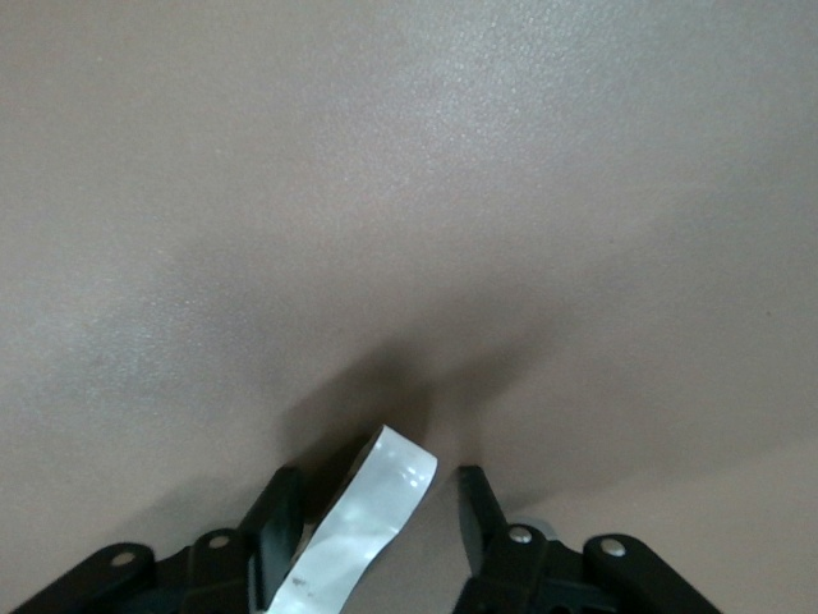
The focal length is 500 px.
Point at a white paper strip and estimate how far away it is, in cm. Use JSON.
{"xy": [390, 482], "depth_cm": 13.1}
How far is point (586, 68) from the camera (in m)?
0.126
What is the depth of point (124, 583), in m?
0.098
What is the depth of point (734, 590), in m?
0.158
